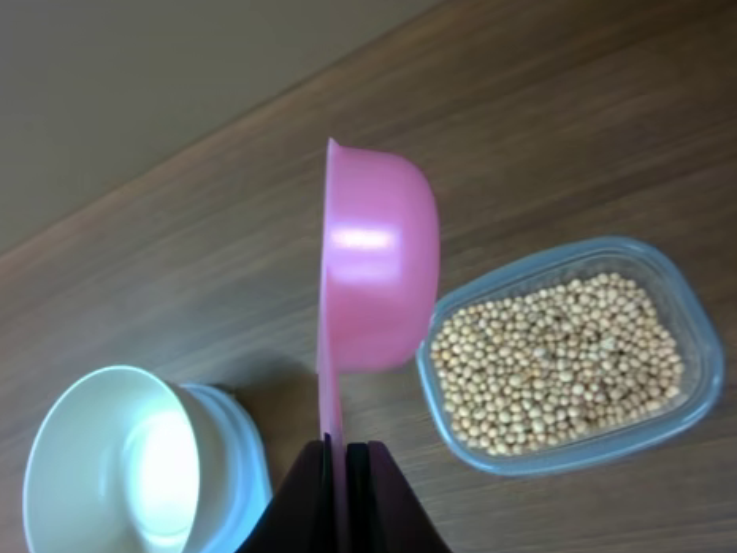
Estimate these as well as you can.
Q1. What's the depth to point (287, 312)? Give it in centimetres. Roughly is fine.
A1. approx. 46 centimetres

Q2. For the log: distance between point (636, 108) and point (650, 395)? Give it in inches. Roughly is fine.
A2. approx. 9 inches

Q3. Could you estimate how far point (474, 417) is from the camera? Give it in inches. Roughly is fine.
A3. approx. 12 inches

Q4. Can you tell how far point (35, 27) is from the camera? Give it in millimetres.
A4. approx. 391 millimetres

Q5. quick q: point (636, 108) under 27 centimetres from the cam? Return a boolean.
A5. false

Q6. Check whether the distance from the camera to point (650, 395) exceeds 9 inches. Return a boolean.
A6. true

